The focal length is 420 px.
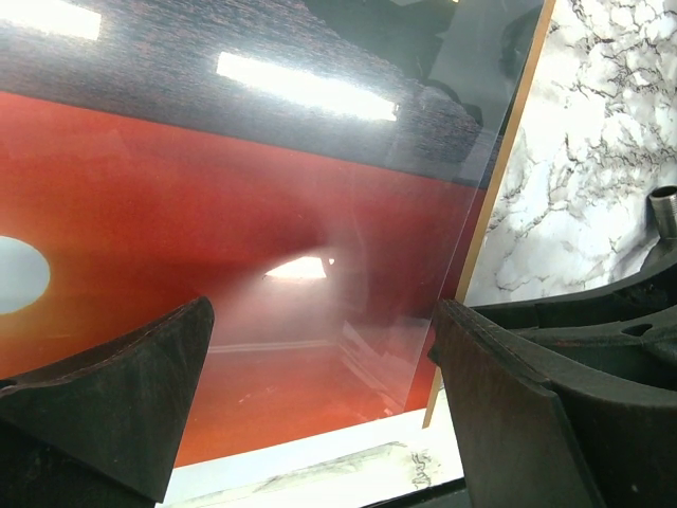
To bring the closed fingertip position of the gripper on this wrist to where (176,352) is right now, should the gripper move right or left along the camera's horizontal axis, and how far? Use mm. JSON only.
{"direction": "left", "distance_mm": 42}

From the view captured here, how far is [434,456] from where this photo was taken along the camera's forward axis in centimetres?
27.5

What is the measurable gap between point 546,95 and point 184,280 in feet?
0.683

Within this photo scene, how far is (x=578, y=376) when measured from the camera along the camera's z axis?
0.258 feet

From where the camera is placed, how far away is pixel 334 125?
0.158 m

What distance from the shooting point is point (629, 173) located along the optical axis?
297 millimetres

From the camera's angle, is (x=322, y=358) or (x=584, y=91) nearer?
(x=322, y=358)

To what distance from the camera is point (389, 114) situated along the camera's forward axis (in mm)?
170

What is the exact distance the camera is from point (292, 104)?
0.147m

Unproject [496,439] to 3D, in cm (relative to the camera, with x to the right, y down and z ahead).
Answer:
(3.5, 4.1, 9.3)

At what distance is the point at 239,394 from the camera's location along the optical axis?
0.576 feet

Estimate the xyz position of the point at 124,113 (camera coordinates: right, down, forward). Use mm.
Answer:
(-64, -43, 122)

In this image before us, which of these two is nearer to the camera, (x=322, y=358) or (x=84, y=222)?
(x=84, y=222)

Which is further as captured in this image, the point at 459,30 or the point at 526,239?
the point at 526,239

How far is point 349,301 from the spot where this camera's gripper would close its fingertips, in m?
0.043

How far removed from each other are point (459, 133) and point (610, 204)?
17.3 cm

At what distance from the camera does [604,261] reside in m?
0.317

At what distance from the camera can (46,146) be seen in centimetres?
11.4

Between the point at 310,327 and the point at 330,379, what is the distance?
0.109ft

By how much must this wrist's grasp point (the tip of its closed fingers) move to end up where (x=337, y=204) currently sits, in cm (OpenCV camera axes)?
(0.5, -4.1, 2.2)

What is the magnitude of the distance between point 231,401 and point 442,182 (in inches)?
5.43

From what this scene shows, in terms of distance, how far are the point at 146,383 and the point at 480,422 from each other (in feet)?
0.275

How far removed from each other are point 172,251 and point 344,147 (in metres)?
0.075

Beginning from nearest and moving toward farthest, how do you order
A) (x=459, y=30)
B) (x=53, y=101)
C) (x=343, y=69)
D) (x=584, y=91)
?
1. (x=53, y=101)
2. (x=343, y=69)
3. (x=459, y=30)
4. (x=584, y=91)

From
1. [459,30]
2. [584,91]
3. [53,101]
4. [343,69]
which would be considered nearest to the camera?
[53,101]

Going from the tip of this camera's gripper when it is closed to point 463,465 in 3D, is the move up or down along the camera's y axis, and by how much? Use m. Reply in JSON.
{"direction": "down", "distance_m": 0.041}

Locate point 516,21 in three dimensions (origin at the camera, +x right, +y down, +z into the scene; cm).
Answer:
(8.2, -11.1, 19.2)
